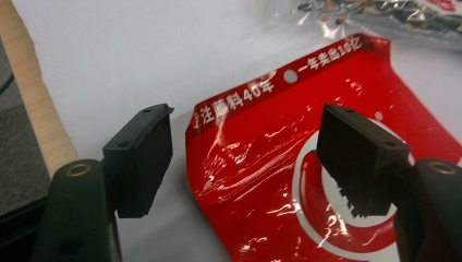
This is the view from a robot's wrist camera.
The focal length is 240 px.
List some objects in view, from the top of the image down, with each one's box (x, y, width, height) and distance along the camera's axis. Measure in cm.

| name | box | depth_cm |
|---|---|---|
| clear plastic bag | [266, 0, 196, 50] | 16.8 |
| red plastic packet | [186, 34, 276, 227] | 11.3 |

